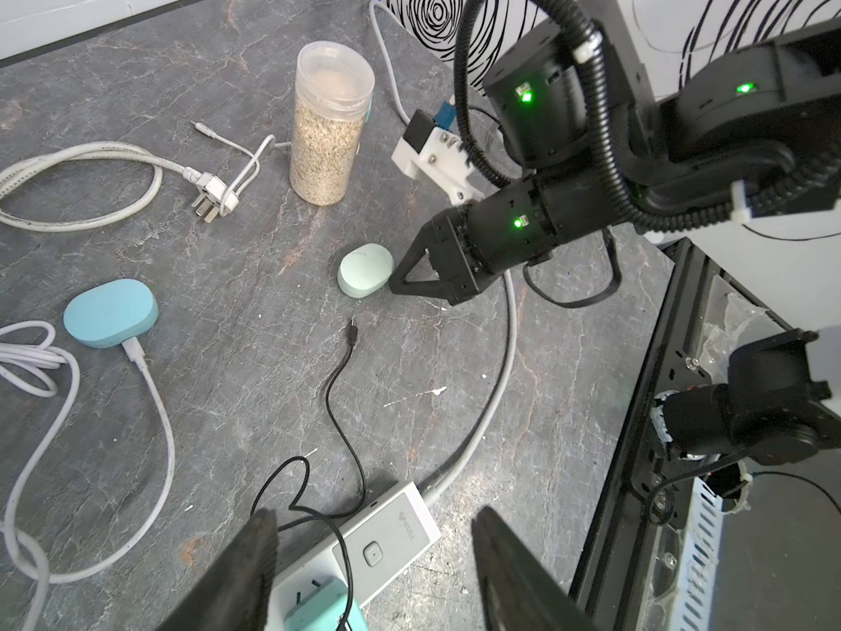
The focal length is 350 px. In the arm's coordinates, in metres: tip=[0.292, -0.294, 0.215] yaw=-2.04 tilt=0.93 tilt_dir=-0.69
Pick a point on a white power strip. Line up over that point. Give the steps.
White power strip: at (392, 531)
Going straight down, the gripper lands at: (300, 501)
Error right in the picture ~ 0.065 m
Error up in the picture ~ -0.018 m
Picture right, in the arm's axes = (cos(yaw), sin(yaw)) = (cos(-2.04), sin(-2.04)) = (-0.452, -0.892)
Picture up, in the arm's axes = (-sin(yaw), cos(yaw)) = (0.892, -0.452)
Move = error right * picture right + error up * picture up = 0.065 * (-0.452, -0.892) + (-0.018) * (0.892, -0.452) = (-0.045, -0.050) m
Goal = tip + move = (0.292, -0.294) + (-0.045, -0.050) = (0.247, -0.344) m
Length of the move = sqrt((-0.045)**2 + (-0.050)**2) = 0.067 m
Lined up to begin with (within 0.02 m)? 0.067 >= 0.02, so no
